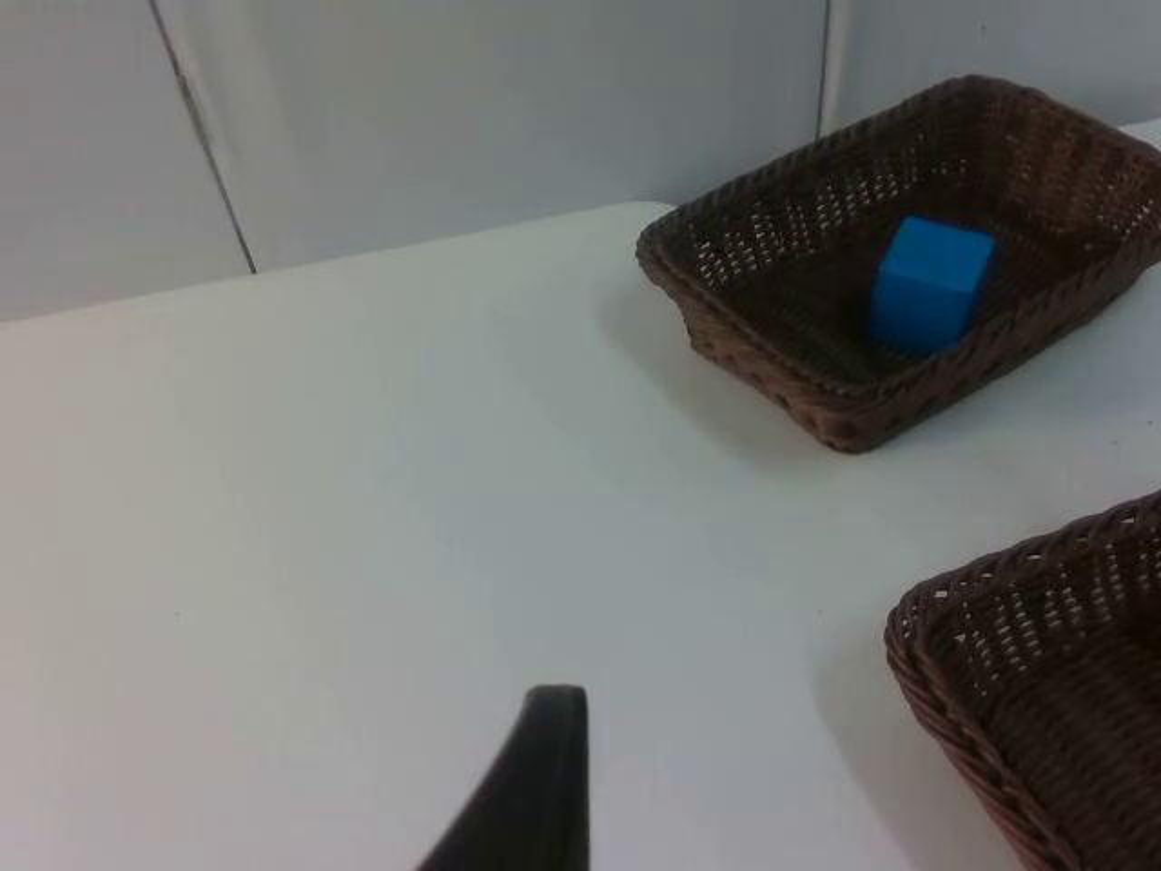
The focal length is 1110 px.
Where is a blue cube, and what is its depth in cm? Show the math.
Location: (931, 282)
Endpoints: (906, 351), (948, 226)
Size in the image = √((948 - 906)² + (351 - 226)²) = 132 px
Physical size ≈ 7.1 cm
Depth = focal length × physical size / size in the image = 1110 × 7.1 / 132 = 59.7 cm
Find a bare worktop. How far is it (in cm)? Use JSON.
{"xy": [365, 507], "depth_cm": 59.9}
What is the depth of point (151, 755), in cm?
50.5
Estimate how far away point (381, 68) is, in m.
0.667
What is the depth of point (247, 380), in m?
0.679
